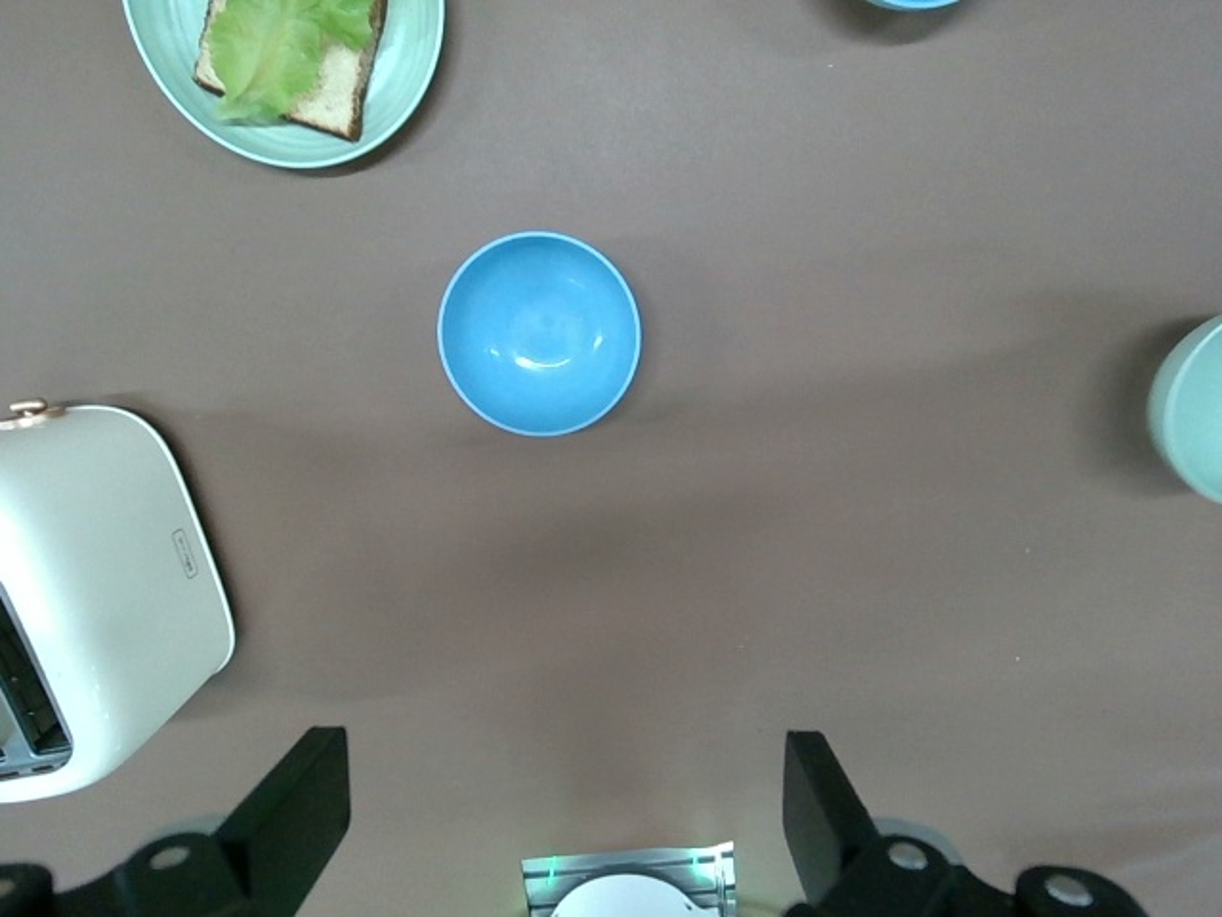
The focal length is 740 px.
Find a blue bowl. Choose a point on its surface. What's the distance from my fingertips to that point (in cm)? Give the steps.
Where the fingertips would meet: pixel (570, 746), depth ≈ 16.4 cm
Blue bowl: pixel (537, 323), depth ≈ 52.3 cm
Ahead = object depth - fingertip depth = 52.3 - 16.4 = 35.9 cm
Right of the fingertips ≈ -4.6 cm
Down from the fingertips ≈ -16.3 cm
Straight-line distance = sqrt(ahead^2 + right^2 + down^2) = sqrt(35.9^2 + (-4.6)^2 + (-16.3)^2) = 39.7 cm
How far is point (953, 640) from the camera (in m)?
0.613
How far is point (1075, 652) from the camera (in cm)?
61.7
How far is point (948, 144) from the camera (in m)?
0.501
